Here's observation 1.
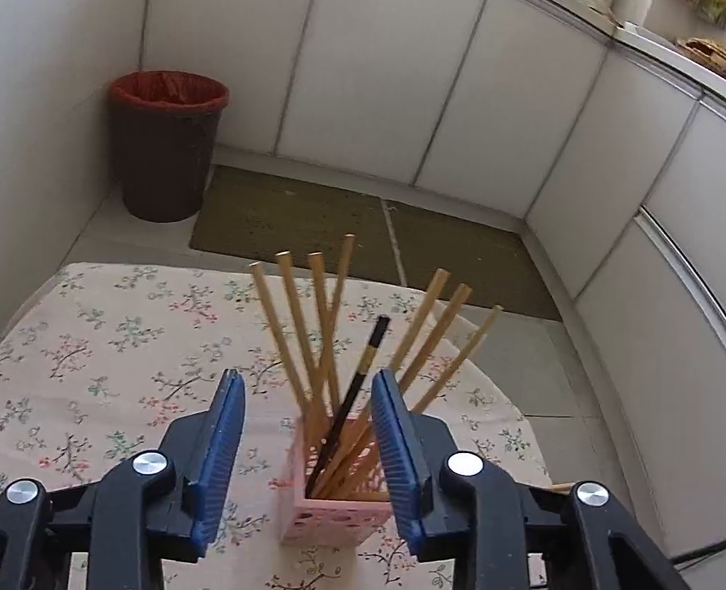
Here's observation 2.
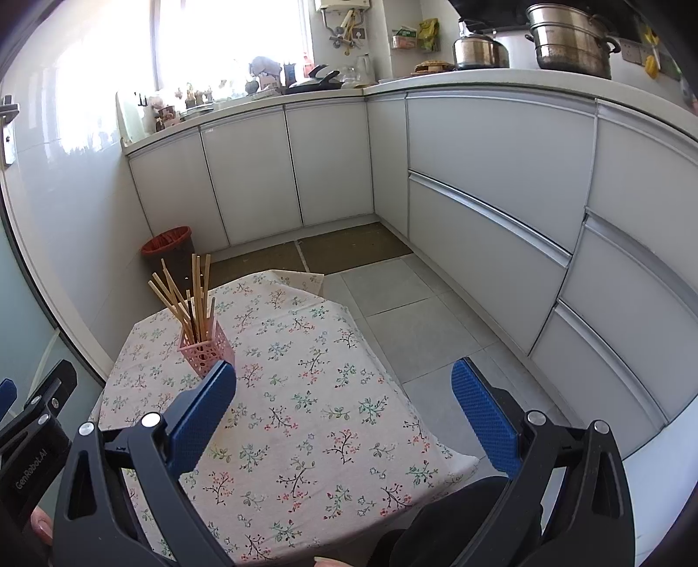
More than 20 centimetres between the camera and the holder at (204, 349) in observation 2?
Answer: yep
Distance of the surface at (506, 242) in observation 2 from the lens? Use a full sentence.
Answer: The surface at (506, 242) in observation 2 lies at roughly 61.0 centimetres from the camera.
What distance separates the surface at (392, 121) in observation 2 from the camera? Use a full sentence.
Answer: From the look of it, the surface at (392, 121) in observation 2 is 95.3 centimetres from the camera.
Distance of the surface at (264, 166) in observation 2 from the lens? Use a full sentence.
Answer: The distance between the lens and the surface at (264, 166) in observation 2 is 115.0 centimetres.
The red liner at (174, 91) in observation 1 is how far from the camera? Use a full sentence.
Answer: From the lens, the red liner at (174, 91) in observation 1 is about 88.1 centimetres away.
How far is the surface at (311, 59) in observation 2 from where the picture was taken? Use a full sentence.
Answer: The surface at (311, 59) in observation 2 appears at a camera distance of 128.9 centimetres.
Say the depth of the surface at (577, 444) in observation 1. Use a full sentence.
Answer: The image puts the surface at (577, 444) in observation 1 at a depth of 83.9 centimetres.
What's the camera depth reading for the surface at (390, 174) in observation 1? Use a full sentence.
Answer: The z-distance from the camera to the surface at (390, 174) in observation 1 is 120.7 centimetres.
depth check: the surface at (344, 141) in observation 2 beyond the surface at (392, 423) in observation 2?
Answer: yep
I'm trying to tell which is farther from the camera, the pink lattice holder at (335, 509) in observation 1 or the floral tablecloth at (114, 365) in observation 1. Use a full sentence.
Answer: For the pink lattice holder at (335, 509) in observation 1 versus the floral tablecloth at (114, 365) in observation 1, the deeper object is the floral tablecloth.
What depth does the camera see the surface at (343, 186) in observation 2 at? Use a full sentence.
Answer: The z-distance from the camera to the surface at (343, 186) in observation 2 is 133.3 centimetres.
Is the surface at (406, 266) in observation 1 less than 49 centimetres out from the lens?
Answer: nope
